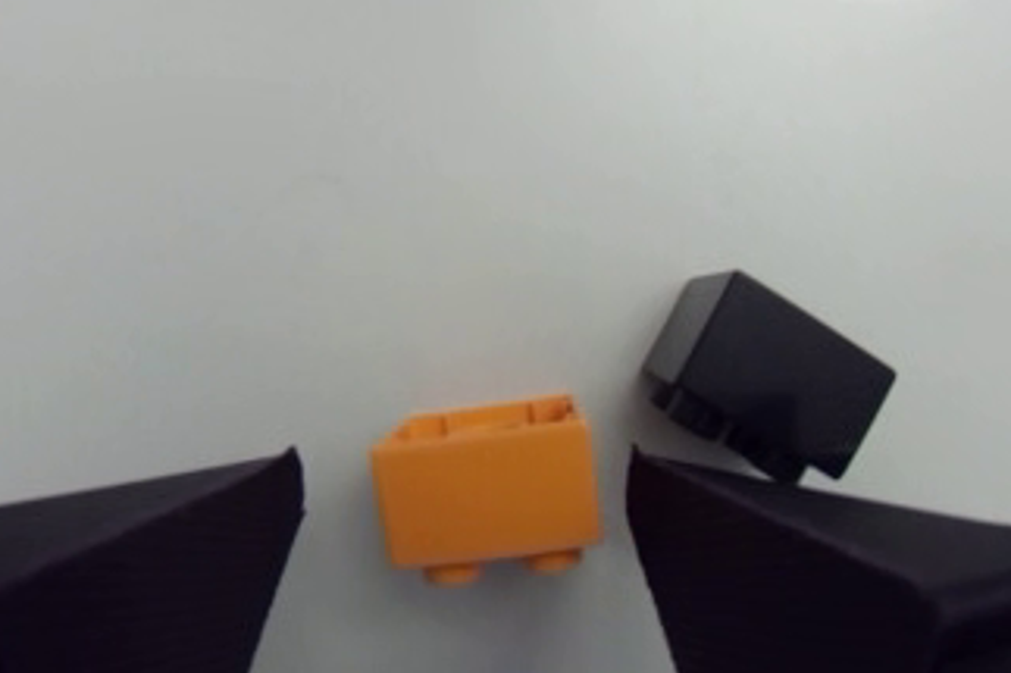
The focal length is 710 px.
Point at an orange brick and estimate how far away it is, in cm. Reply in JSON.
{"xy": [489, 493], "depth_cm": 9.8}
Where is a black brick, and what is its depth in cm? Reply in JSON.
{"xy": [771, 377], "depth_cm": 9.4}
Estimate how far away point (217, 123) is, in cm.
13.7
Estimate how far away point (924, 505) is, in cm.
12.0
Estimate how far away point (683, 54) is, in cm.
12.8
